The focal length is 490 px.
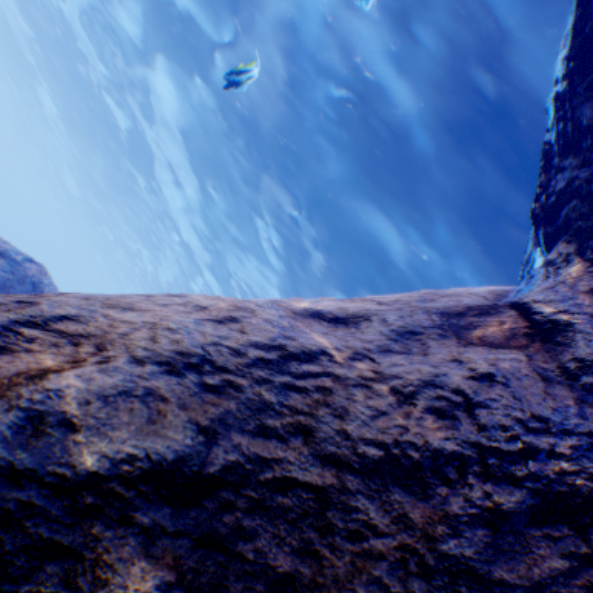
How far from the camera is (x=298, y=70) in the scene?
38.4ft

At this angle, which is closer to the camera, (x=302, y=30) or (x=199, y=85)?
(x=302, y=30)

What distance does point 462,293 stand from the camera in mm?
3398

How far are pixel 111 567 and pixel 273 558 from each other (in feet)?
1.60

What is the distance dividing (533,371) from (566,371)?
0.50 feet

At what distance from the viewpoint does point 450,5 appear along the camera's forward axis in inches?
316

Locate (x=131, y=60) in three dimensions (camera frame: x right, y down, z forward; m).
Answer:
(-6.26, -8.87, 19.06)

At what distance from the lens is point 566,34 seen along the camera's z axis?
323 cm

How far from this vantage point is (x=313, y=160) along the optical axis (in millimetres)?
13086

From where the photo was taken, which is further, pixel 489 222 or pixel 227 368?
pixel 489 222

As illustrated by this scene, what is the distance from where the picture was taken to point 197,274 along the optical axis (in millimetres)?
27500

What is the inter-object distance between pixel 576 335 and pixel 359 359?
1.08m

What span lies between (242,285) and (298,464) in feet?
68.9

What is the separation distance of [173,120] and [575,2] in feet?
58.0

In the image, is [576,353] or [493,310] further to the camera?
[493,310]

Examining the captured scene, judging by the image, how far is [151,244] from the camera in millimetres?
32304

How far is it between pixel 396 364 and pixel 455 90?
25.5 ft

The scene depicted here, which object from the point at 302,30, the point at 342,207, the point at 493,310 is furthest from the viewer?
the point at 342,207

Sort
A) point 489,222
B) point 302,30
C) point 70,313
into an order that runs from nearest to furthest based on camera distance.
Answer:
point 70,313 < point 489,222 < point 302,30

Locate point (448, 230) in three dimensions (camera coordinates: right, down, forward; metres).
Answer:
(3.19, -1.36, 10.52)

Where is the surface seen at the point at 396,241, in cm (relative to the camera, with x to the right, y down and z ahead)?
(241, -131, 1208)

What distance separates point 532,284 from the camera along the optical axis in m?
3.06

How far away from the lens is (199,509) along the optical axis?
1503mm
